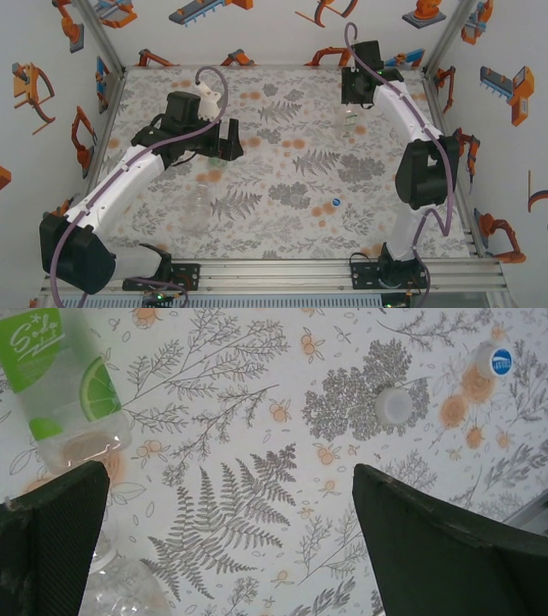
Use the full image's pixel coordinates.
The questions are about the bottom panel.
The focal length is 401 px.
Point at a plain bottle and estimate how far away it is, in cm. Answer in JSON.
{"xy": [121, 613], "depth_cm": 31.2}
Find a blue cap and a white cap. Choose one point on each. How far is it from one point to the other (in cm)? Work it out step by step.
Blue cap: pixel (500, 360), depth ≈ 37.6 cm
White cap: pixel (393, 405), depth ≈ 35.0 cm
Gap across the image ≈ 12.2 cm
Depth gap = 37.6 - 35.0 = 2.6 cm
Straight-line distance = √(gap across the image² + depth gap²) = √(12.2² + 2.6²) = 12.5 cm
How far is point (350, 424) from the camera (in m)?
0.354
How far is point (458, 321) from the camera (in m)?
0.377
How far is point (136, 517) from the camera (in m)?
0.309
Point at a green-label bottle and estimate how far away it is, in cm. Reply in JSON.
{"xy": [56, 368], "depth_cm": 23.1}
